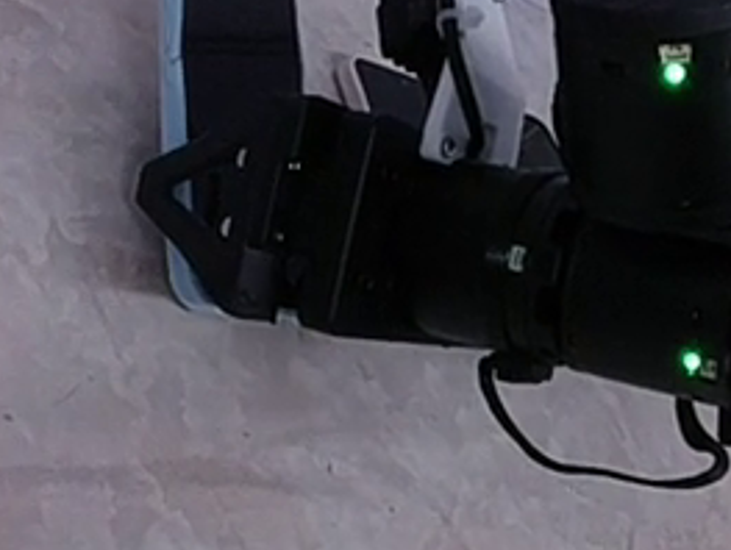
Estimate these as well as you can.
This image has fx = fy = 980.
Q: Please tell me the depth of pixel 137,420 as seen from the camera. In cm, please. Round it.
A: Around 30 centimeters
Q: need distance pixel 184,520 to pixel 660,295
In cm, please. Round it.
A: Around 16 centimeters
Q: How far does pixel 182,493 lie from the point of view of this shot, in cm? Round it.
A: Around 30 centimeters
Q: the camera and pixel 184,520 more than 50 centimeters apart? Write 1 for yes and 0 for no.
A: 0
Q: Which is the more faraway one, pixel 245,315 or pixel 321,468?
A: Pixel 321,468
